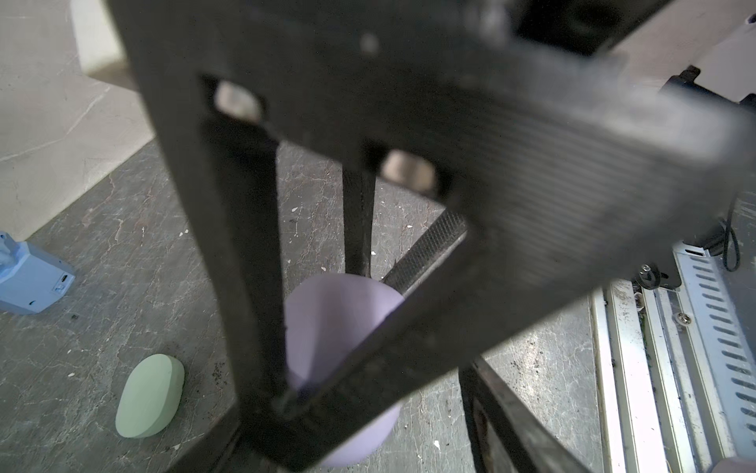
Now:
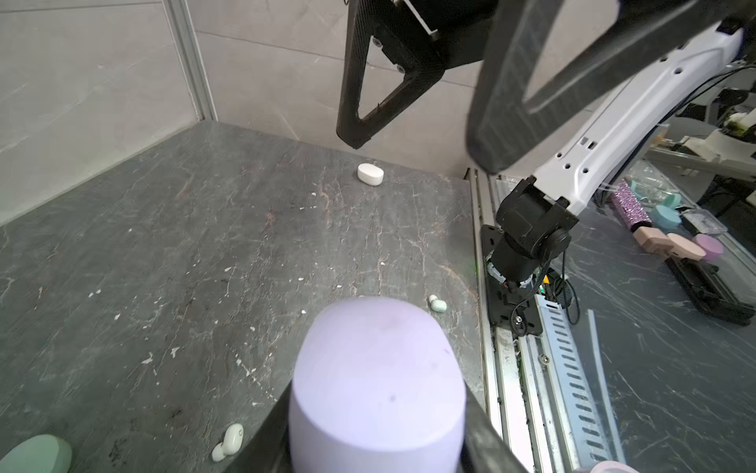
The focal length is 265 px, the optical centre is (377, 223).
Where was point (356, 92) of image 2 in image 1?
moved
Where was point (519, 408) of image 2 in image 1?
[641, 374]
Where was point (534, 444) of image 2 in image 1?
on the gripper
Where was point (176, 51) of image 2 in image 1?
out of view
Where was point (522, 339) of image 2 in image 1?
[649, 293]
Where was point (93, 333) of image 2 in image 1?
[187, 268]
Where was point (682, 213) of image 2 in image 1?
out of view
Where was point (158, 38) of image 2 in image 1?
out of view
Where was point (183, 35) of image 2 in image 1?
out of view
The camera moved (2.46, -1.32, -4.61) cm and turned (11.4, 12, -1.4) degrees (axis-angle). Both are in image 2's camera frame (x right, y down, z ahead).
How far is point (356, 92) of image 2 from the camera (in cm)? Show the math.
In image 1: it moved, so can't triangulate
Depth ≈ 14.2 cm
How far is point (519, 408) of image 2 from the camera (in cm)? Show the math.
In image 1: (641, 374)
Lens distortion: small, but non-square pixels can throw off triangulation
Depth ≈ 29.7 cm
